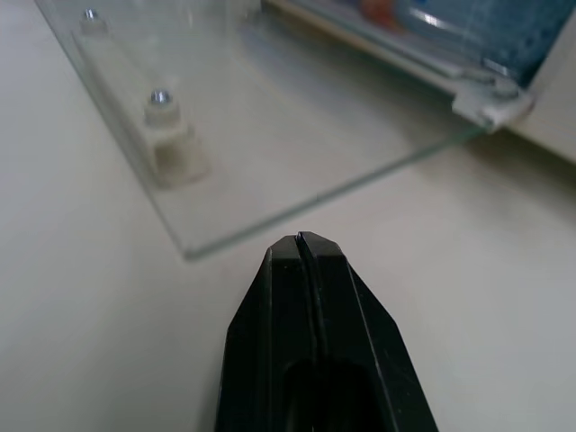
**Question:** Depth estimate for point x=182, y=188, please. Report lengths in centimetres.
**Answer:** 13.6

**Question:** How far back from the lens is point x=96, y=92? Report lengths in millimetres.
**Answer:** 188

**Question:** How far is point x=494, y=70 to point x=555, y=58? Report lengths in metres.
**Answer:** 0.028

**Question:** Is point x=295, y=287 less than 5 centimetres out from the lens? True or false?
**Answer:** false

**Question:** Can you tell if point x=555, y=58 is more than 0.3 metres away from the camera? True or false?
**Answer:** false

